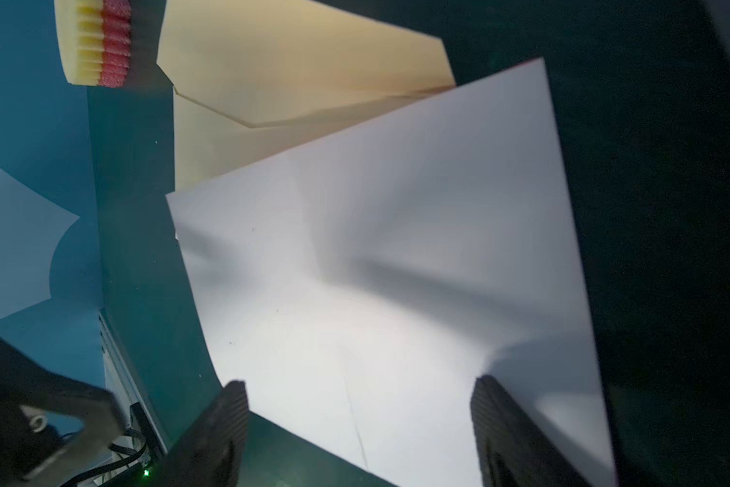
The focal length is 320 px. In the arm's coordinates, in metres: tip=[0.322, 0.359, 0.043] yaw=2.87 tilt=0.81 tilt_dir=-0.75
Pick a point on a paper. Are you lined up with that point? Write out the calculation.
Paper: pixel (382, 254)
Spot straight below the gripper: (404, 361)
Error right in the image ≈ -0.008 m
Error up in the image ≈ 0.036 m
Image right, in the arm's axes = (cos(yaw), sin(yaw)) = (cos(2.87), sin(2.87)) = (-0.963, 0.268)
Image up, in the arm's axes = (-sin(yaw), cos(yaw)) = (-0.268, -0.963)
Move = error right × image right + error up × image up = -0.008 × (-0.963, 0.268) + 0.036 × (-0.268, -0.963) = (-0.002, -0.037) m
Goal = tip + move = (0.322, 0.359) + (-0.002, -0.037) = (0.320, 0.322) m
Distance to move = √((-0.002)² + (-0.037)²) = 0.037 m
Lined up (within 0.02 m)? 0.037 ≥ 0.02, so no
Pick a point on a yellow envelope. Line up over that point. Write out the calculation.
Yellow envelope: pixel (282, 70)
Spot straight below the gripper: (404, 361)
Error right in the image ≈ -0.056 m
Error up in the image ≈ 0.102 m
Image right, in the arm's axes = (cos(yaw), sin(yaw)) = (cos(2.87), sin(2.87)) = (-0.963, 0.268)
Image up, in the arm's axes = (-sin(yaw), cos(yaw)) = (-0.268, -0.963)
Move = error right × image right + error up × image up = -0.056 × (-0.963, 0.268) + 0.102 × (-0.268, -0.963) = (0.027, -0.113) m
Goal = tip + move = (0.322, 0.359) + (0.027, -0.113) = (0.349, 0.246) m
Distance to move = √(0.027² + (-0.113)²) = 0.116 m
Lined up already (within 0.02 m)? 0.116 ≥ 0.02, so no
